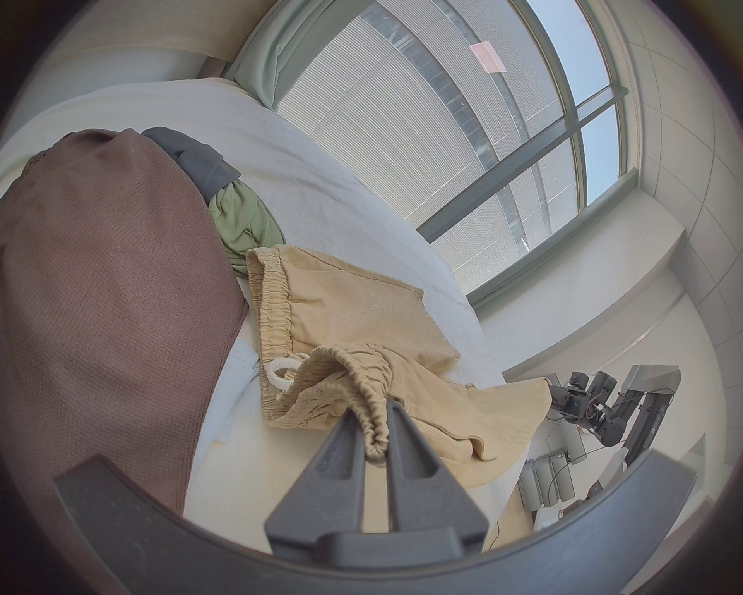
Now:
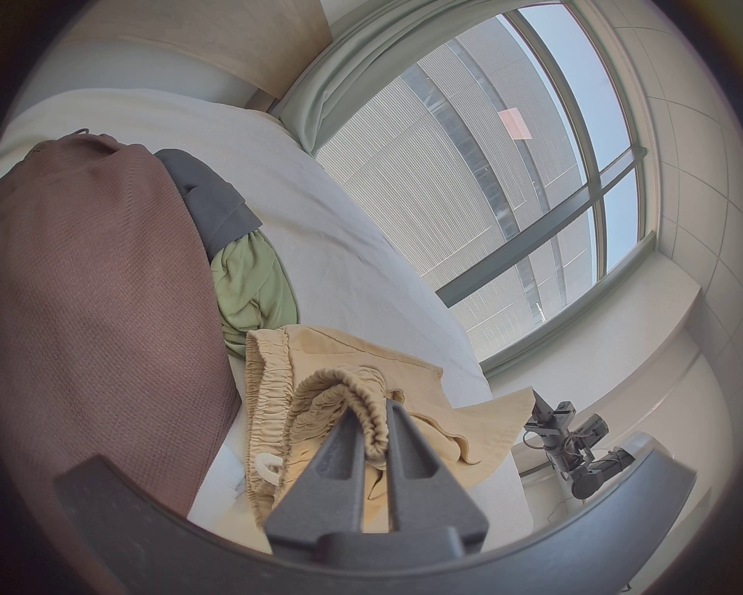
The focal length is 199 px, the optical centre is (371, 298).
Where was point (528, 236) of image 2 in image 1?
[507, 166]
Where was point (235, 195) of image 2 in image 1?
[215, 154]
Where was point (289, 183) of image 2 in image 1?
[256, 139]
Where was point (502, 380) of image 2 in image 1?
[490, 310]
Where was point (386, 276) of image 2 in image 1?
[361, 213]
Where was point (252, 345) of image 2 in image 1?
[252, 259]
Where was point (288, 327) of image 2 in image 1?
[277, 245]
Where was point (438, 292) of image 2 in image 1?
[418, 229]
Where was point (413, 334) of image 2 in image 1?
[393, 262]
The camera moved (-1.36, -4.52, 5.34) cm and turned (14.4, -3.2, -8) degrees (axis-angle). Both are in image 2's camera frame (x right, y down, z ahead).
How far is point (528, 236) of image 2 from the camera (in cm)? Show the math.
Match in image 1: (507, 166)
Lens distortion: too large to triangulate
Depth by eye ≈ 108.4 cm
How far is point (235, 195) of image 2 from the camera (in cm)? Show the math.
Match in image 1: (215, 154)
Lens distortion: too large to triangulate
Depth by eye ≈ 18.6 cm
